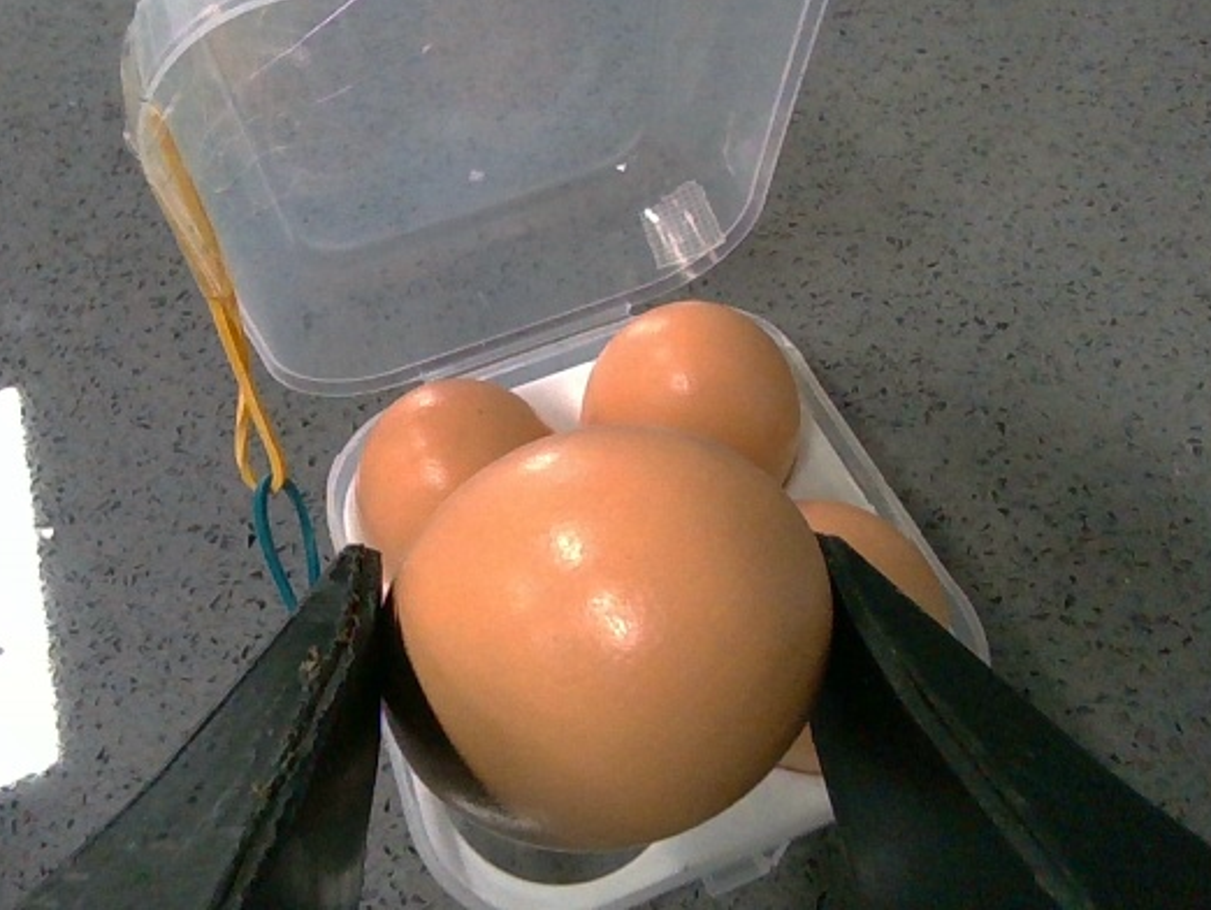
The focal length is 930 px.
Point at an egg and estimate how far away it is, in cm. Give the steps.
Pixel: (697, 370)
Opposite edges: (604, 350), (800, 408)
Apparent span = sqrt((800 - 604)^2 + (408 - 350)^2) = 204 px
Real span ≈ 3.8 cm
Distance from the camera = focal length * real span / apparent span = 930 * 3.8 / 204 = 17.3 cm
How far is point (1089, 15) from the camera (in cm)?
31.0
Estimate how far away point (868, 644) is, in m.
0.080
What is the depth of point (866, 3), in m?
0.327
